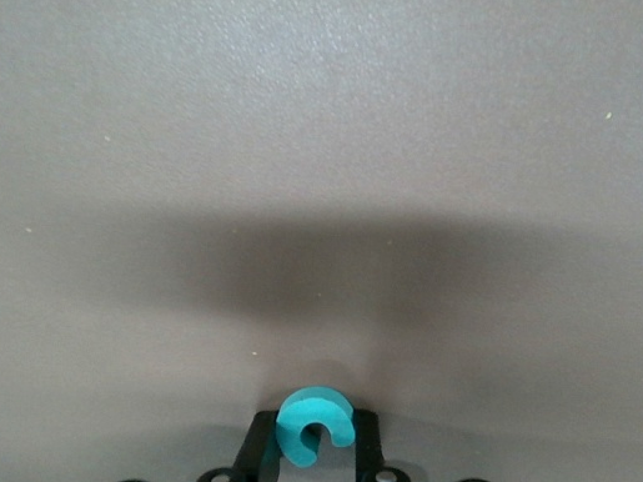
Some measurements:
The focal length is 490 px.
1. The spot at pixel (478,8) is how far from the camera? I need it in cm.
It's about 13.0 centimetres away.
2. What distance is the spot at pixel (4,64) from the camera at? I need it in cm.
Looks like 13.5 centimetres.
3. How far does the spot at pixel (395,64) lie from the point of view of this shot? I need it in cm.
Roughly 13.3 centimetres.
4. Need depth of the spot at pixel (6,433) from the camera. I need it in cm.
Looks like 15.7 centimetres.
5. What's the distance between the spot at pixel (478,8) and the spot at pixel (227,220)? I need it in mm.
My estimate is 91 millimetres.
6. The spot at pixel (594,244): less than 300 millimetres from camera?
Yep
